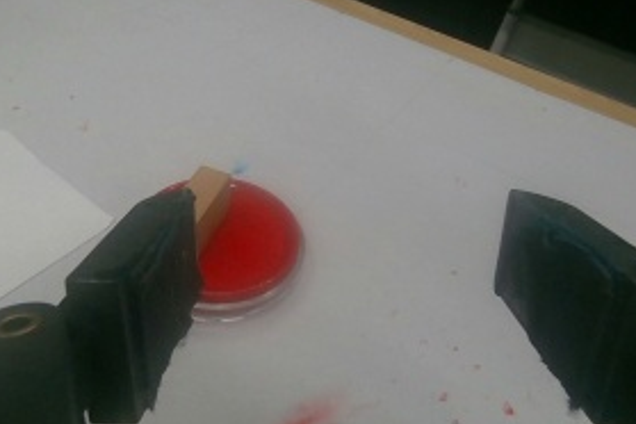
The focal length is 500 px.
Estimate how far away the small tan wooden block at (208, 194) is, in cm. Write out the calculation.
True size ≈ 3.2 cm
Endpoints: (208, 167), (208, 240)
Size in the image = 240 − 167 = 73 px
Distance from the camera = focal length × true size / size in the image = 500 × 3.2 / 73 = 21.9 cm
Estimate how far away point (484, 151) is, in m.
0.347
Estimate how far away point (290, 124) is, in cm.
32.8
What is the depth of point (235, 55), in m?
0.386
